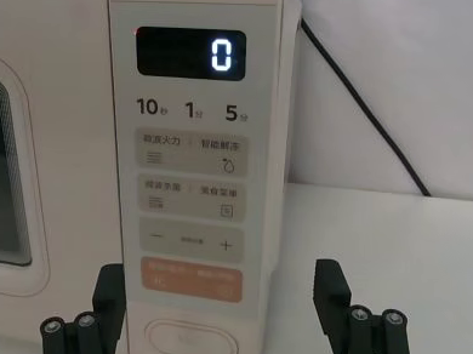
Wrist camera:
Query: what depth is the orange key at pixel x=192, y=284 at
Options: 125 mm | 269 mm
Result: 269 mm
Query: wondering how long the orange key at pixel x=192, y=284 is
Options: 99 mm | 34 mm | 170 mm | 58 mm
Result: 58 mm
